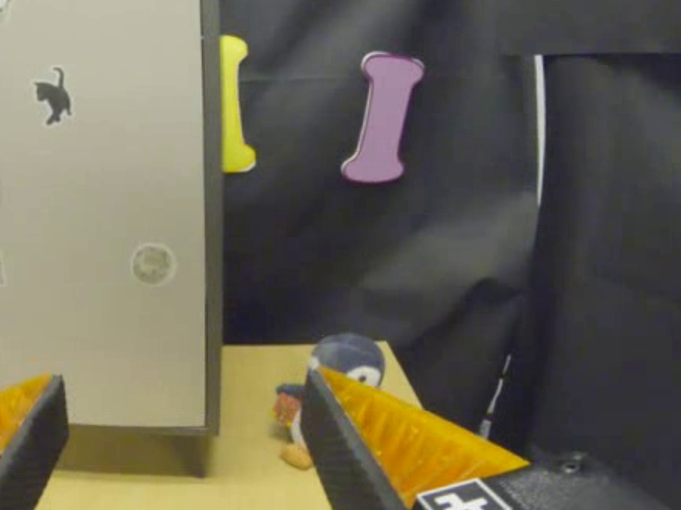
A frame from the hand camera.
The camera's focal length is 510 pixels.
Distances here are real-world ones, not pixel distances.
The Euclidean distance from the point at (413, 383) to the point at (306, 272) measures 44.6 cm.
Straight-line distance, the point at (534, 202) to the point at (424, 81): 39.6 cm.
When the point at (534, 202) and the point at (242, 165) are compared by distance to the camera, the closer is the point at (242, 165).
